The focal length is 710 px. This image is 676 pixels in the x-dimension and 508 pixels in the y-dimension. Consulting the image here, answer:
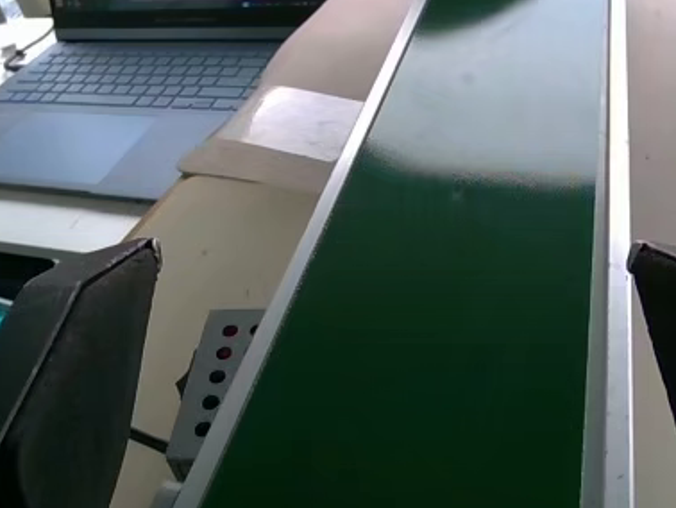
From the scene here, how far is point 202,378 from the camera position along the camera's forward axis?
0.225 meters

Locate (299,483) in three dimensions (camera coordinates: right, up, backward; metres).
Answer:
(-0.008, -0.047, -0.146)

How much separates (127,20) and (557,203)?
1.829 ft

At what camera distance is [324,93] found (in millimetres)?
398

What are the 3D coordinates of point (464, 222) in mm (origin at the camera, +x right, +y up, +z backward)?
(36, 9, -202)

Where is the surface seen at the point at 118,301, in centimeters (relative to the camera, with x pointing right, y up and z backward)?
(-2.8, -0.6, -8.9)

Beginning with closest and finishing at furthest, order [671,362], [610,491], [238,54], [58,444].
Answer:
[58,444] < [671,362] < [610,491] < [238,54]

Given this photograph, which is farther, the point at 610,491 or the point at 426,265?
the point at 426,265

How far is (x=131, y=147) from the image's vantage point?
1.774 feet

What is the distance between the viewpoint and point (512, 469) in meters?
0.142

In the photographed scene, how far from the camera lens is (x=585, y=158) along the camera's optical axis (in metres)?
0.221

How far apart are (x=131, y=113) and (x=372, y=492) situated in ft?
1.658

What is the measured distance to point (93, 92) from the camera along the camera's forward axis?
0.629m

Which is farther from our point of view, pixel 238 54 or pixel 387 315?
pixel 238 54

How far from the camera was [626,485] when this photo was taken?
0.465 feet

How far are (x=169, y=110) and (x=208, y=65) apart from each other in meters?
0.074

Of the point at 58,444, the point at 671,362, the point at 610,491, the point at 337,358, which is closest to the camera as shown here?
the point at 58,444

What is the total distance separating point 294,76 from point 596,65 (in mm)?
201

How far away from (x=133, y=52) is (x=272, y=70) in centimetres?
30.6

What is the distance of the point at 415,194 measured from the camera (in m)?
0.215

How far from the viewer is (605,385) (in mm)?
159

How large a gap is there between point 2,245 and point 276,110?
0.242 m

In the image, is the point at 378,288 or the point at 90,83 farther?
the point at 90,83
